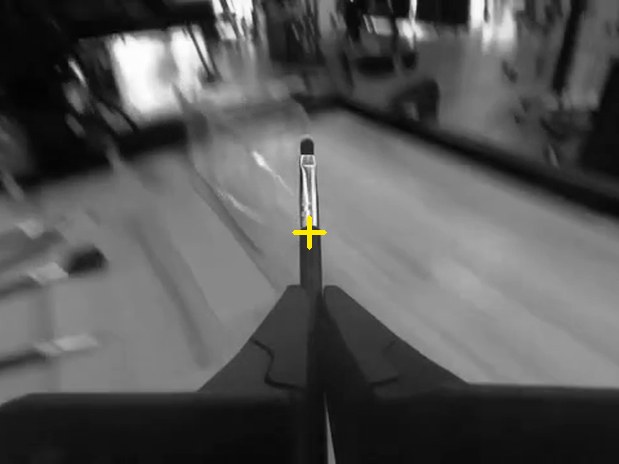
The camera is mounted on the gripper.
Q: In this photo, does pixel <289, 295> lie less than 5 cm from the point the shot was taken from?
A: nope
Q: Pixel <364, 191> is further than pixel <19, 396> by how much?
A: It's 17.9 cm deeper.
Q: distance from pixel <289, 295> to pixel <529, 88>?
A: The distance is about 402.6 cm.
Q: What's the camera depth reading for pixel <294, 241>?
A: Approximately 31.8 cm.
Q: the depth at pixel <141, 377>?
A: It's roughly 21.4 cm from the lens.
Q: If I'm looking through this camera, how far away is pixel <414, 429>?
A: Somewhere near 5.1 cm.
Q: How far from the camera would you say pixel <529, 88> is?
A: Around 352.9 cm.
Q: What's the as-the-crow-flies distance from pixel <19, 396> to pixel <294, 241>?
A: That's roughly 19.7 cm.
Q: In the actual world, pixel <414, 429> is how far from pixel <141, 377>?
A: Somewhere around 19.9 cm.
